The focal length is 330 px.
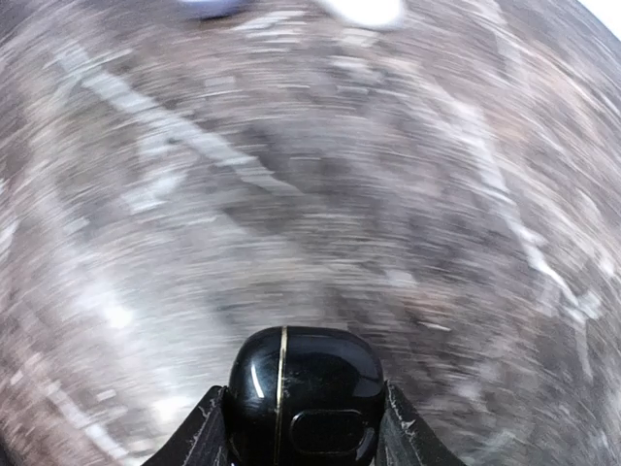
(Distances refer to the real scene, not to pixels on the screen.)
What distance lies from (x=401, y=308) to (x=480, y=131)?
12.2 cm

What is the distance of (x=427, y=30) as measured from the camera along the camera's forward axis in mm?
204

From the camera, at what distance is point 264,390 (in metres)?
0.08

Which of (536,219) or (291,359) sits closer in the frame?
(291,359)

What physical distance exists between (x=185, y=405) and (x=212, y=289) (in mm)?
59

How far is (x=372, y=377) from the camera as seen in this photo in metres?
0.08

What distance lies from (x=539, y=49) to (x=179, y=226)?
1.038 feet

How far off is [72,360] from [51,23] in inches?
11.82

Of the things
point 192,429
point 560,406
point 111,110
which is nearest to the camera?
point 192,429

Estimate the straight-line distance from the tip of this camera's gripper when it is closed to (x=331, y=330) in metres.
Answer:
0.03

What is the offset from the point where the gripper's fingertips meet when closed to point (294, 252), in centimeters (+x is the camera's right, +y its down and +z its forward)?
(-0.4, -4.3, 6.7)

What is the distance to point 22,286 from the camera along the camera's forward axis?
151 mm

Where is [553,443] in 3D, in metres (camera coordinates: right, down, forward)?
(0.152, 0.126, 0.133)

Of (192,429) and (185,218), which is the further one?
(185,218)

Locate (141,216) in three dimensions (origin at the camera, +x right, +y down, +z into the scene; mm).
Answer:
(-85, -10, 164)

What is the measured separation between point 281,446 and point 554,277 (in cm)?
18.0

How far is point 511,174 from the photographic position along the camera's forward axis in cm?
17.5

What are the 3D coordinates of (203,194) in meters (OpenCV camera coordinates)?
(-0.051, -0.020, 0.167)

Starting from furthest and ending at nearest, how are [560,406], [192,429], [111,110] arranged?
[111,110]
[560,406]
[192,429]

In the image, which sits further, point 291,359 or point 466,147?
point 466,147

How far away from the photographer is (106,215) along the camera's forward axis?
164 mm

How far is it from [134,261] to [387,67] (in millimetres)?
190

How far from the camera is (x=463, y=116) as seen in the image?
0.603 feet

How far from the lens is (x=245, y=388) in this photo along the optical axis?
3.27 inches

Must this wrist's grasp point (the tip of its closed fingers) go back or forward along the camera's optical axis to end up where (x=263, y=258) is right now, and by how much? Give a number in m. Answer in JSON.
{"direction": "forward", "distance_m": 0.066}

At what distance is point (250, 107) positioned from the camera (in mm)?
181

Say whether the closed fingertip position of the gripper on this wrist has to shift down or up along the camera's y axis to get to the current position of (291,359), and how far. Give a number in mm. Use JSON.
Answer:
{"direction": "up", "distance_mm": 18}
